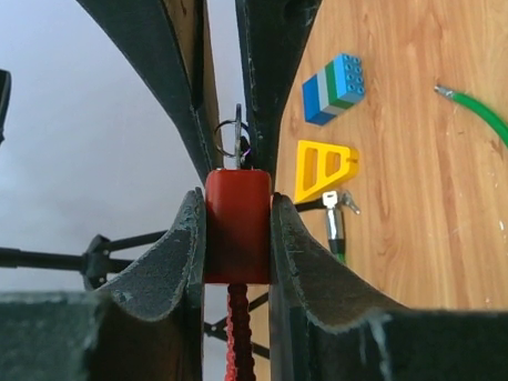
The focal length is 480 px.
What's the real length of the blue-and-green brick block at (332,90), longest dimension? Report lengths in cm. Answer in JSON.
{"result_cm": 10.2}

